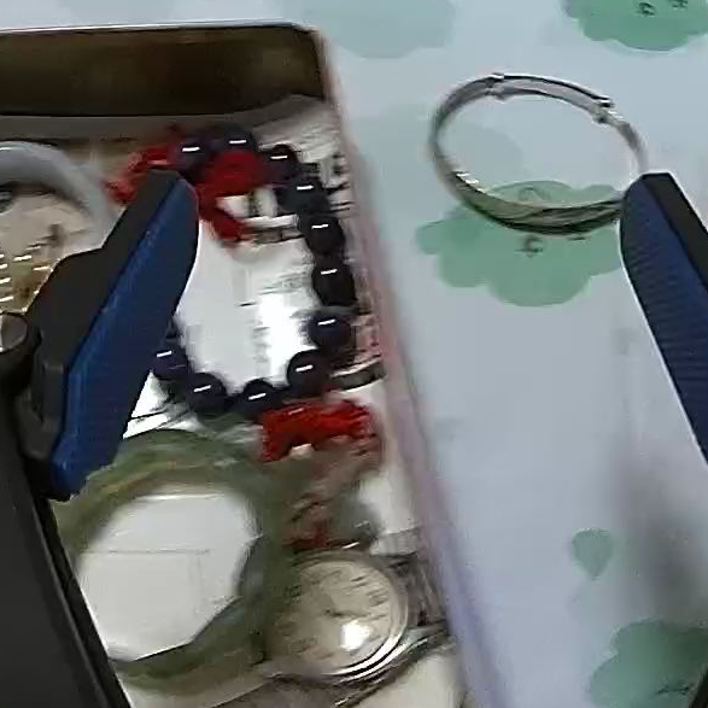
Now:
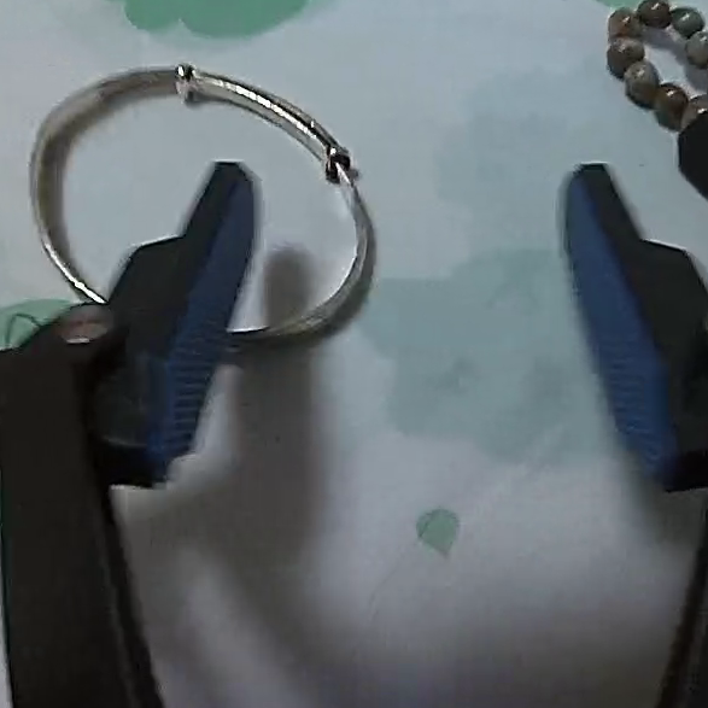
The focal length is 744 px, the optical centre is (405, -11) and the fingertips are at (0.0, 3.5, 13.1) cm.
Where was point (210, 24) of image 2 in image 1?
[633, 42]
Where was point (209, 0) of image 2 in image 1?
[631, 28]
